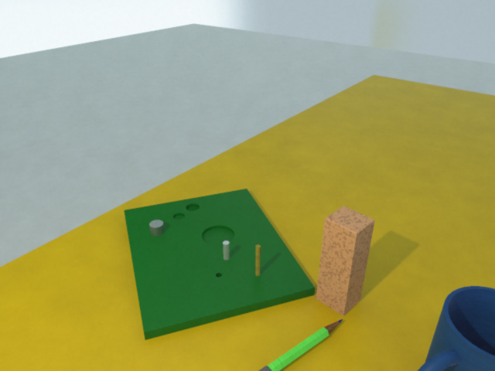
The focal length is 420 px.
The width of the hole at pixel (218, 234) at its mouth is 1.6 inches.
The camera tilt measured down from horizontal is 30 degrees.
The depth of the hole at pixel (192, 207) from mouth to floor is 0.2 inches.
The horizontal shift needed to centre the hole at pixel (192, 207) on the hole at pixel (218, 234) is 2.9 inches.
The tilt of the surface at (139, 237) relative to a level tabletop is 0 degrees.
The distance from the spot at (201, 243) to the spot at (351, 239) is 7.8 inches.
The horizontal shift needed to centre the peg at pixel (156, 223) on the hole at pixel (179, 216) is 1.6 inches.
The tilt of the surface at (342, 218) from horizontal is 0 degrees.
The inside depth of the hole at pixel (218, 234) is 0.2 inches.
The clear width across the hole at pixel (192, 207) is 0.7 inches.
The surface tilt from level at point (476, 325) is 90 degrees.
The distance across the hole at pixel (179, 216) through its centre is 0.6 inches.
